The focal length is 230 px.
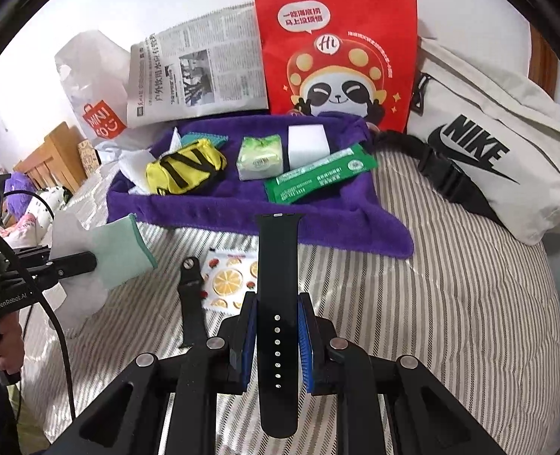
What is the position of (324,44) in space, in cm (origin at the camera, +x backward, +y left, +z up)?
(-25.2, -6.4, 26.4)

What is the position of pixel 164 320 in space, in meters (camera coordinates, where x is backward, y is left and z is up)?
(-0.179, 0.105, -0.084)

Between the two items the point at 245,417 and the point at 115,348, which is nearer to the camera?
the point at 245,417

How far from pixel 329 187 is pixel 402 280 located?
0.131 m

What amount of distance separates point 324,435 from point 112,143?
59.1 centimetres

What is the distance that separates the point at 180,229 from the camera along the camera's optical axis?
0.821 ft

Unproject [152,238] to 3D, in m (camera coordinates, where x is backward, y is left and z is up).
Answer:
(-0.249, 0.154, -0.011)

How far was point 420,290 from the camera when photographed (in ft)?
0.563

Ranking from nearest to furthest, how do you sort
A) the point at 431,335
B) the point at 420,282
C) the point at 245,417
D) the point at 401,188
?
the point at 245,417
the point at 431,335
the point at 420,282
the point at 401,188

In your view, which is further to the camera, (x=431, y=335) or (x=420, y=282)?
(x=420, y=282)

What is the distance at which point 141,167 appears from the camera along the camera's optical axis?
283 mm

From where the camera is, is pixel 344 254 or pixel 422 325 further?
pixel 344 254

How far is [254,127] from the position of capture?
0.356m

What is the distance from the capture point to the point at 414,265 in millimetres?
190

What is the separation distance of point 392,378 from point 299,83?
0.369 m

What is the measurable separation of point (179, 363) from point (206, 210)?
6.85 inches

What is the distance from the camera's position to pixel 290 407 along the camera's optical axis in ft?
0.305

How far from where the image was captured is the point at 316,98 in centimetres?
31.5

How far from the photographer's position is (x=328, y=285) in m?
0.188

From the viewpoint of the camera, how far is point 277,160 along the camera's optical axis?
26.8cm

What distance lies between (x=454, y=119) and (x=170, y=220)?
378 millimetres

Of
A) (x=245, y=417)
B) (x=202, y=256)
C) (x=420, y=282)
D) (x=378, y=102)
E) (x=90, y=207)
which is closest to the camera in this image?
(x=245, y=417)

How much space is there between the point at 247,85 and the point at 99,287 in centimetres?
35.3
